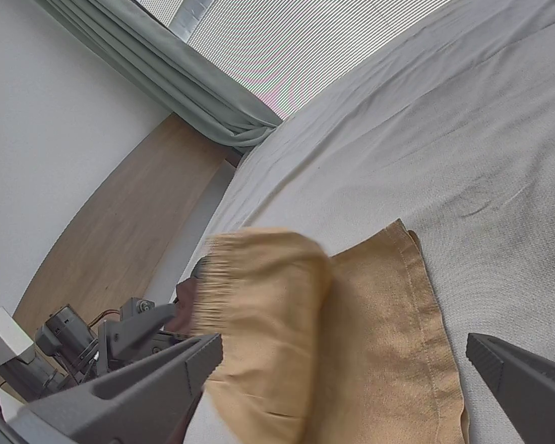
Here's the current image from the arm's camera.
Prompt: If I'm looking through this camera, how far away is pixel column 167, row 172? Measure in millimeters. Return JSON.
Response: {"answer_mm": 1256}

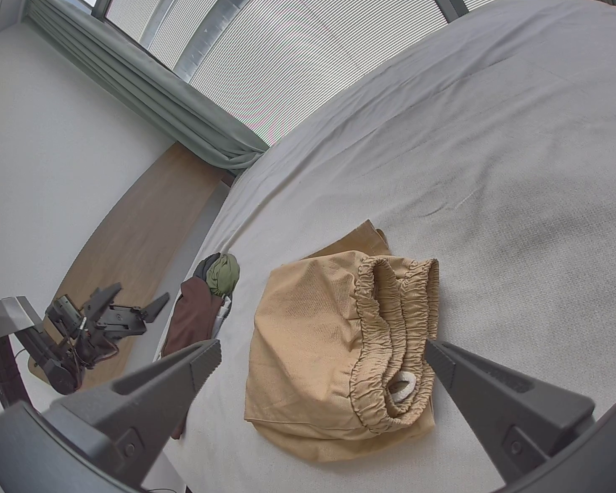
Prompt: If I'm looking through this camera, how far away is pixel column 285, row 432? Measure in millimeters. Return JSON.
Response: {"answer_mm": 191}

